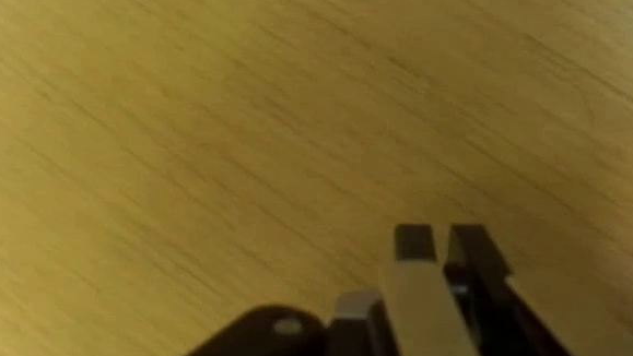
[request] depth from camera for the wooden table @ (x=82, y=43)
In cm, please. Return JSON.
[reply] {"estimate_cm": 26.2}
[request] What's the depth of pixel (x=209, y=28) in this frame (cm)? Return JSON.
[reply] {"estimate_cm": 25.3}
